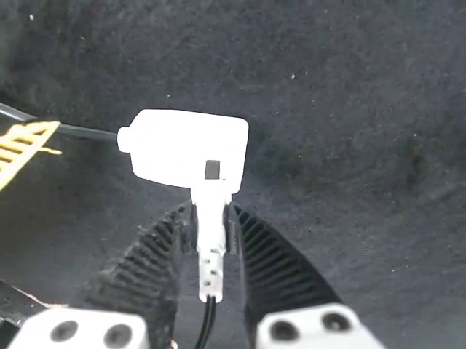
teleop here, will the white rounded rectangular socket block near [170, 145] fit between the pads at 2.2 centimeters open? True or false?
False
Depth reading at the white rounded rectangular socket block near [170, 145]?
Roughly 13.7 centimeters
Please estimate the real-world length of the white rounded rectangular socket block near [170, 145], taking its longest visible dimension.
Roughly 5.6 centimeters
